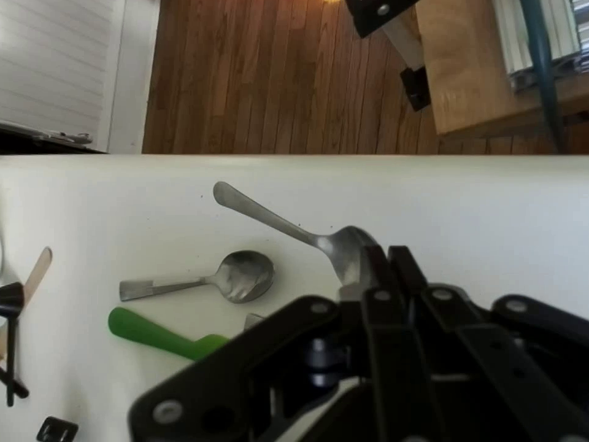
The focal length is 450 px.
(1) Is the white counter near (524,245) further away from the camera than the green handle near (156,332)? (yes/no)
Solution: no
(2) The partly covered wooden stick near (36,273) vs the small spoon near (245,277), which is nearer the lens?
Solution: the small spoon
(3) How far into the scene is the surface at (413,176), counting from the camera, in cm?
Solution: 24.5 cm
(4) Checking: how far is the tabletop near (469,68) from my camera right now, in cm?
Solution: 30.6 cm
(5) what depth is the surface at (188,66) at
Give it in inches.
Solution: 69.7 in
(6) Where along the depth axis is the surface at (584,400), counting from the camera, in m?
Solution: 0.094 m
